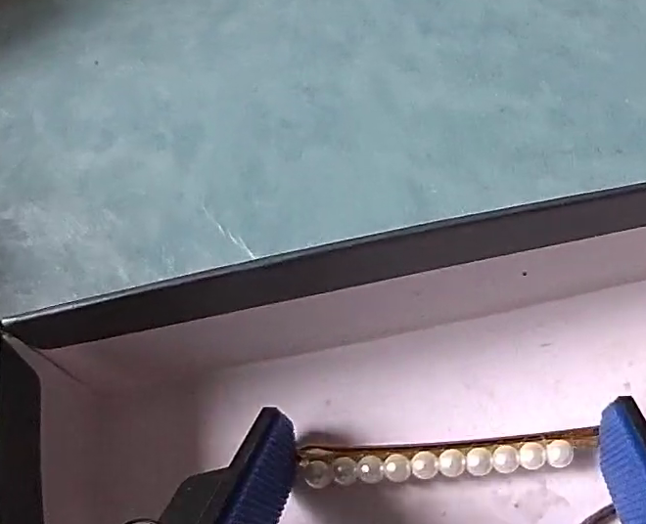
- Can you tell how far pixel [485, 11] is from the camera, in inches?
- About 7.5 inches from the camera.
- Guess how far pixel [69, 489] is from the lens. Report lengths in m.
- About 0.115 metres from the camera.
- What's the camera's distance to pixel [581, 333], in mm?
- It's 128 millimetres away.
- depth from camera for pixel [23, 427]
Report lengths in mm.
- Roughly 107 millimetres from the viewpoint.
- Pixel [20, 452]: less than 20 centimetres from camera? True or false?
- True.
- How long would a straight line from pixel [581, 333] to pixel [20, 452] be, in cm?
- Approximately 12.4 centimetres.
